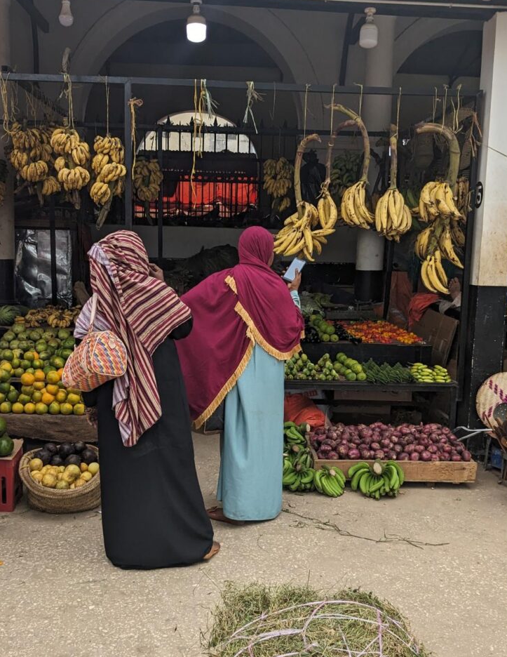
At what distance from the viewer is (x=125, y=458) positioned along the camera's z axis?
3.34 metres

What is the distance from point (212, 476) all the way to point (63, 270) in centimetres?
652

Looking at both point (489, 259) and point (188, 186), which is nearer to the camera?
point (489, 259)

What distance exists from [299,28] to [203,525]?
28.2 feet

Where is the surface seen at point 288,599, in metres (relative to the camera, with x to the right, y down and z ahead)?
(0.10, 0.78, 1.85)

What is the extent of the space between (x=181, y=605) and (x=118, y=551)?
0.50 metres

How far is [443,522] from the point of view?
4.26 metres

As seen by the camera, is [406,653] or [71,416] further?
[71,416]

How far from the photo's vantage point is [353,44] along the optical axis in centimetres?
965

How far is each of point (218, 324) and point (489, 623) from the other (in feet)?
7.08

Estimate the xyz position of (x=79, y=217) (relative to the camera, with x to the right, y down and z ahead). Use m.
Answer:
(-2.74, -1.74, 10.19)

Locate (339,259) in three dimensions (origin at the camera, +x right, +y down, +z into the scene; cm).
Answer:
(160, -129, 1205)

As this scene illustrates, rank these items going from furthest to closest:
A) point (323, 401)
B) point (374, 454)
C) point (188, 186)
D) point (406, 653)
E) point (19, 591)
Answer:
point (188, 186) → point (323, 401) → point (374, 454) → point (19, 591) → point (406, 653)

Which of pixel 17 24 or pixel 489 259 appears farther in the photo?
pixel 17 24

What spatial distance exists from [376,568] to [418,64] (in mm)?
12195

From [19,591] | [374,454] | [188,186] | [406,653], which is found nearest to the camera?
[406,653]

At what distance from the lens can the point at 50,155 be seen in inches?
268

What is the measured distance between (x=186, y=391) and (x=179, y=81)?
2534 mm

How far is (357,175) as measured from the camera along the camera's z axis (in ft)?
27.0

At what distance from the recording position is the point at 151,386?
3286 millimetres

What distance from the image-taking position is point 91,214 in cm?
1108

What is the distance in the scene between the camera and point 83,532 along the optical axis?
395cm

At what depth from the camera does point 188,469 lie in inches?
136
